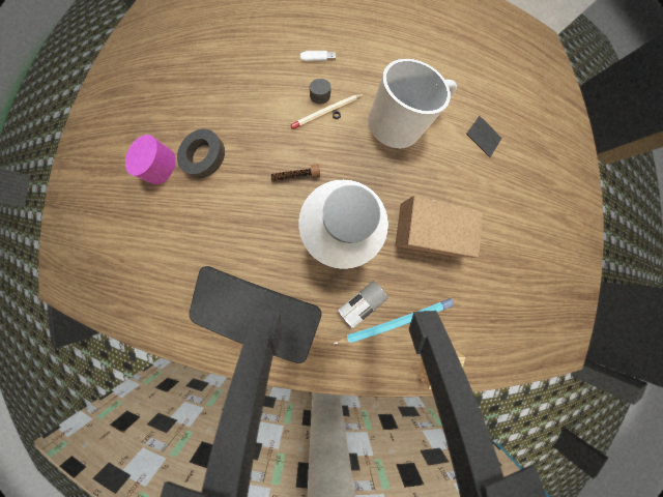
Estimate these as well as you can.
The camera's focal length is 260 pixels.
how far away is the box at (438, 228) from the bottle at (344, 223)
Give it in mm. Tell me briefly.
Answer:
About 149 millimeters, straight-line.
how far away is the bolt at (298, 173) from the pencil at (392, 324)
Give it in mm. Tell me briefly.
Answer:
About 198 millimeters, straight-line.
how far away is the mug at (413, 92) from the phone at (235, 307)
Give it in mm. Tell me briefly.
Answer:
About 324 millimeters, straight-line.
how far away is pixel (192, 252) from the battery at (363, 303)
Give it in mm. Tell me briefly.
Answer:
About 207 millimeters, straight-line.
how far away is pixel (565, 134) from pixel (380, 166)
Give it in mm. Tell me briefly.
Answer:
About 403 millimeters, straight-line.
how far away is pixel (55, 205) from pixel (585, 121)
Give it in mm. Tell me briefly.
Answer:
About 1086 millimeters, straight-line.
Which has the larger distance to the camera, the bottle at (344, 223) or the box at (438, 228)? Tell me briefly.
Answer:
Looks like the box.
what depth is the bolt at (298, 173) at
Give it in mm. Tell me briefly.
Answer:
I'd say 271 millimeters.
